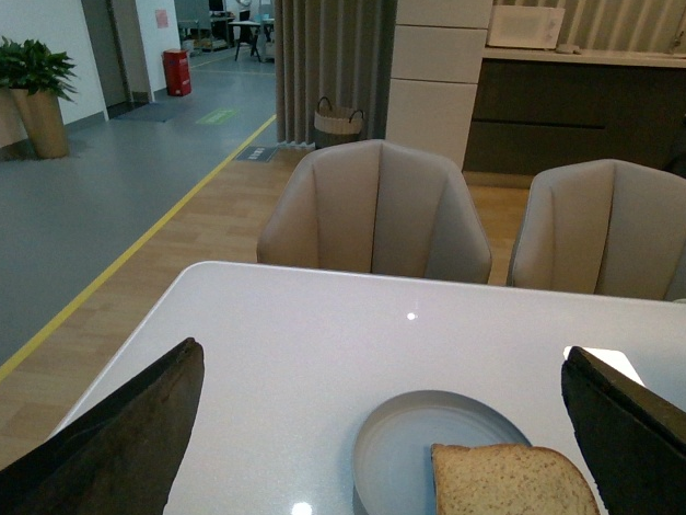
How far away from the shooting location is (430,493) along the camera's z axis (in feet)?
1.428

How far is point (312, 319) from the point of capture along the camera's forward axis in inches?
28.21

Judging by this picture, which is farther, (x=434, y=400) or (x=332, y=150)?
(x=332, y=150)

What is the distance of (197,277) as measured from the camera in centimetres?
83.2

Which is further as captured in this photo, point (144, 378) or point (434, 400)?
point (434, 400)

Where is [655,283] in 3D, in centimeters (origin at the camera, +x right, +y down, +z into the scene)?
(64.4, 5.3, 89.4)

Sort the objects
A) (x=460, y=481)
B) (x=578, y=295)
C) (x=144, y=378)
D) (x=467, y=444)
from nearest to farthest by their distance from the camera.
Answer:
(x=144, y=378), (x=460, y=481), (x=467, y=444), (x=578, y=295)

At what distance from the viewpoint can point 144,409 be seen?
75 mm

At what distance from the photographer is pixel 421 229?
0.898m

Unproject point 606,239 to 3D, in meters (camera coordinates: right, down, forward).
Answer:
(0.547, -0.037, 0.903)

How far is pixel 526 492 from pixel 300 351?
0.344 meters

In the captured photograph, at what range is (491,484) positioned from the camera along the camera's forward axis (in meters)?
0.415

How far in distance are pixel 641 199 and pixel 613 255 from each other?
12.2 cm

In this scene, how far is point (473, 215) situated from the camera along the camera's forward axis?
0.853m

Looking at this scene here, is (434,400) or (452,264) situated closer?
(434,400)

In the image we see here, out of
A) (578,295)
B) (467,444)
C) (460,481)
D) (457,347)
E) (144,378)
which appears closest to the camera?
(144,378)

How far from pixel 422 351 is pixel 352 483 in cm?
24.4

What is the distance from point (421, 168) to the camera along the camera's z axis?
0.879 meters

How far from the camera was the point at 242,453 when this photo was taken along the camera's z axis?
1.596 ft

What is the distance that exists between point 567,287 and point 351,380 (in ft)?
1.889

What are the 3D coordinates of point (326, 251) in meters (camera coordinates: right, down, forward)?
(-0.035, -0.013, 0.942)

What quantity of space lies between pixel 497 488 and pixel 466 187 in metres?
0.590
